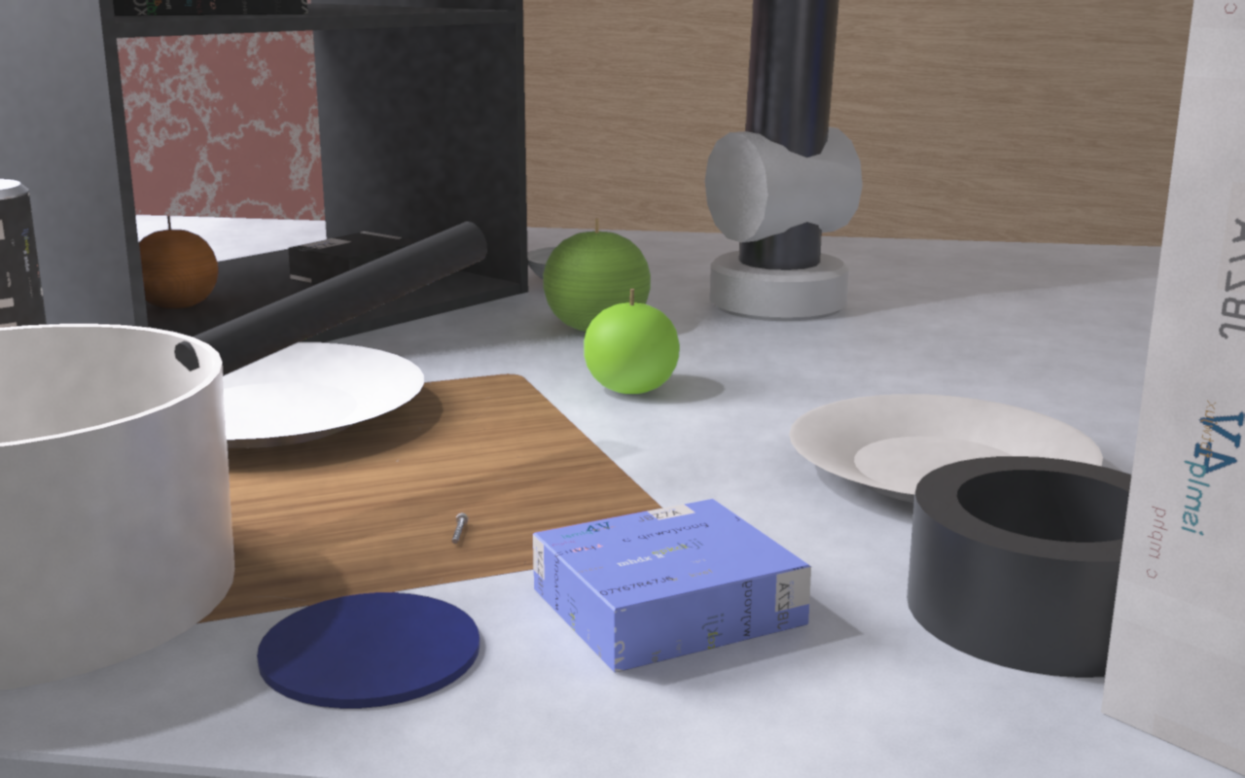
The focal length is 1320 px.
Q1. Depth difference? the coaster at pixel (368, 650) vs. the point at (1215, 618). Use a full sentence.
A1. Subtracting the depth of the point at (1215, 618) from that of the coaster at pixel (368, 650) gives 7.4 cm.

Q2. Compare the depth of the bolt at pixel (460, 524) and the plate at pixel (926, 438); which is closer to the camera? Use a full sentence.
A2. Of the bolt at pixel (460, 524) and the plate at pixel (926, 438), the one in front from the camera's view is the bolt.

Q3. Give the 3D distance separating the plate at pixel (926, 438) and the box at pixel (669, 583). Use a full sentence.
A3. A straight line from the plate at pixel (926, 438) to the box at pixel (669, 583) would be 27.7 cm long.

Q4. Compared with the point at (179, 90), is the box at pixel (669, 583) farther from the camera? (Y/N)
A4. N

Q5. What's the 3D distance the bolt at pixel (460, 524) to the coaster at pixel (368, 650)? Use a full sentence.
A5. In the real scene, the bolt at pixel (460, 524) and the coaster at pixel (368, 650) are separated by 12.1 cm, point to point.

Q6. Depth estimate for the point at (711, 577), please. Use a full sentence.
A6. Looking through the camera, the point at (711, 577) is about 51.8 cm away.

